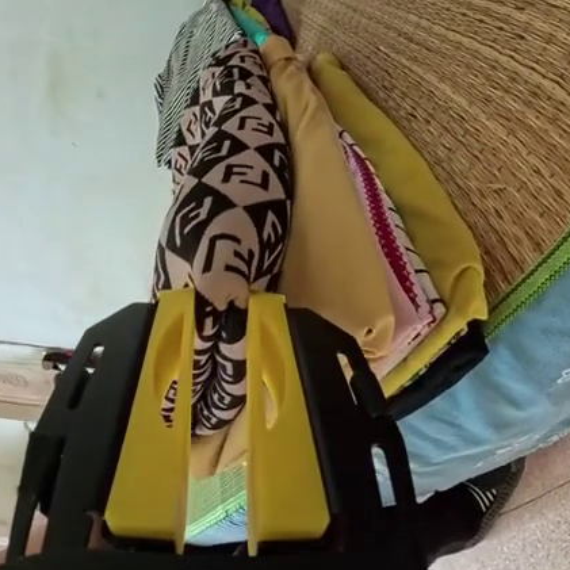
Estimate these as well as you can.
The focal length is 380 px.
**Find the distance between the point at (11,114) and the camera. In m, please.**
It's about 1.048 m away.

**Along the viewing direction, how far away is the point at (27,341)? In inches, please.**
71.0 in or so.

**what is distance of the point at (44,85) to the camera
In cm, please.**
Estimated at 103.1 cm.

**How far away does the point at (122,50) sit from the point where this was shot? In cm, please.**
The point at (122,50) sits about 105.1 cm away.

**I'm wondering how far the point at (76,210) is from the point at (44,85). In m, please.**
Somewhere around 0.520 m.

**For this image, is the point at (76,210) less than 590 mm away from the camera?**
no

